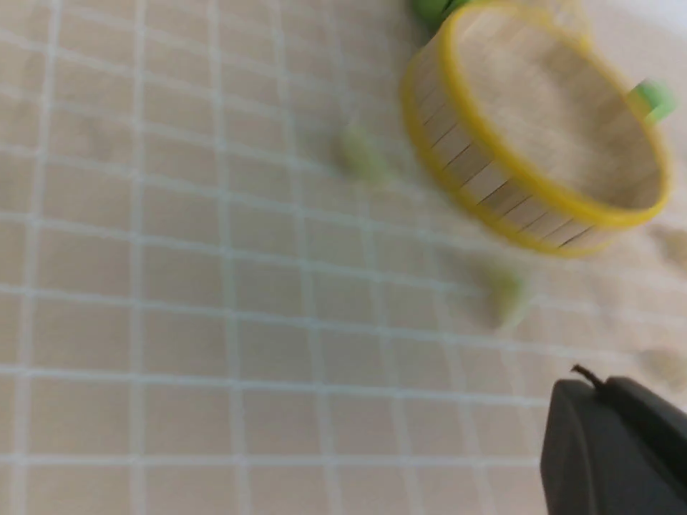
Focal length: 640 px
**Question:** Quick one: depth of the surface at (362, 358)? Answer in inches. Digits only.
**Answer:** 14.0

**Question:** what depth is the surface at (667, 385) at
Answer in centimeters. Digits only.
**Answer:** 45.4

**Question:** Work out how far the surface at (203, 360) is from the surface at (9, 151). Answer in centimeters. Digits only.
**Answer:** 13.9

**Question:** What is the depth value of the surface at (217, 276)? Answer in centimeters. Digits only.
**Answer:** 33.8

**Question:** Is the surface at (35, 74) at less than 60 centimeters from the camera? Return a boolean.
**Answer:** True

